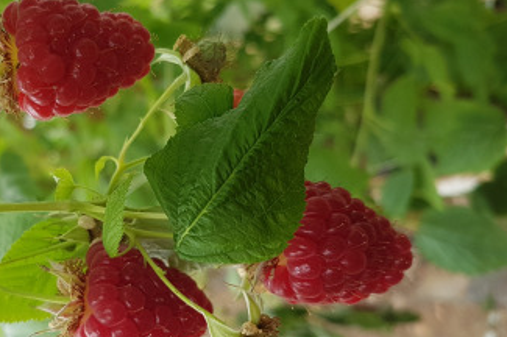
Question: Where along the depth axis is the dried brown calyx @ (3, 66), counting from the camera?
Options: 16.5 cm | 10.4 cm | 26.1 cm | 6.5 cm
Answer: 16.5 cm

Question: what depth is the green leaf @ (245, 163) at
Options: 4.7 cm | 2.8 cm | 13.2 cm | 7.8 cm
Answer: 13.2 cm

